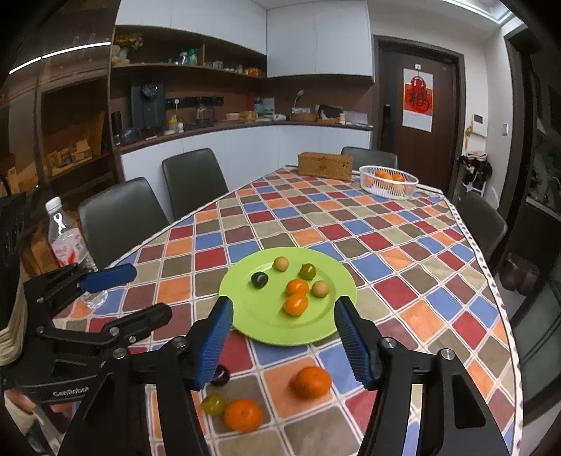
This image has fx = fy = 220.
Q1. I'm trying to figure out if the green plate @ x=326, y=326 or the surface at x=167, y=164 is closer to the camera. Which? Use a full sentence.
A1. Weighing the green plate @ x=326, y=326 against the surface at x=167, y=164 for camera distance, the nearer is the green plate @ x=326, y=326.

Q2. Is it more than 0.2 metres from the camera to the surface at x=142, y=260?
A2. yes

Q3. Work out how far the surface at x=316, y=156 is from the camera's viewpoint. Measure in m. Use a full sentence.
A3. From the viewpoint of this photo, the surface at x=316, y=156 is 0.947 metres away.

